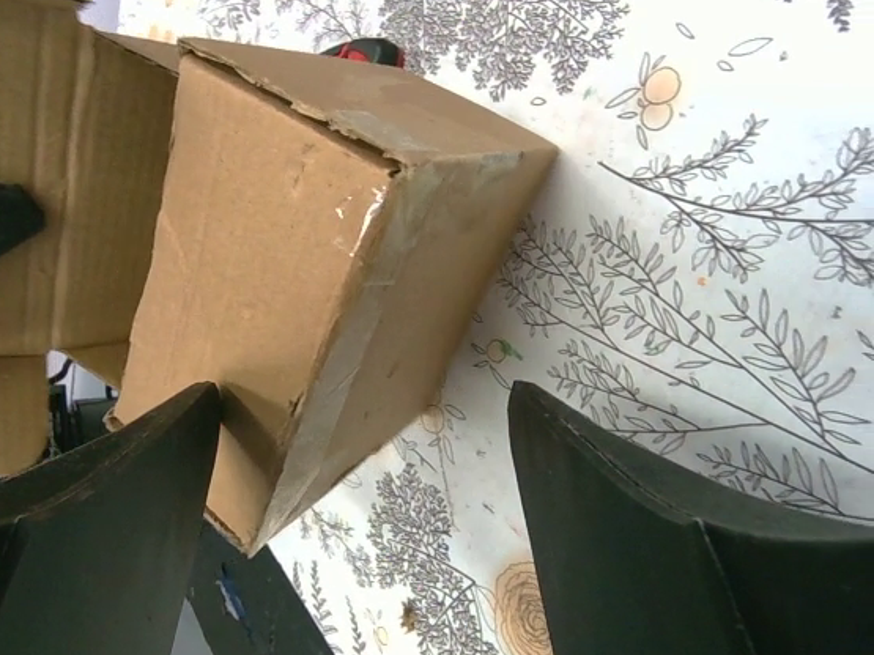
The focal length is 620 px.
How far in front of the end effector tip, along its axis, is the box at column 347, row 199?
0.9 cm.
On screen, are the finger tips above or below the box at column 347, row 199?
Below.
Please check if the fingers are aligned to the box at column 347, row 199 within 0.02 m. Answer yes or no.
No.
